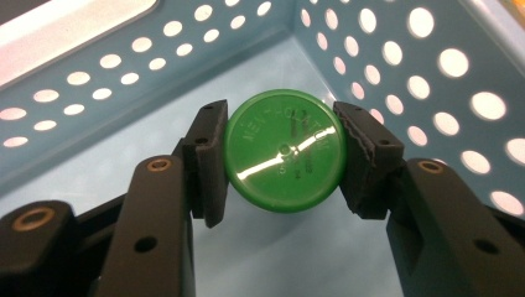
Turning the picture 90 degrees anticlockwise into portrait, which half would hold the light blue perforated basket located at (420,60), the top or bottom?
top

For the light blue perforated basket located at (420,60) to come early in a sideways sweep across the picture, which side should the sweep start on, right or left?
right

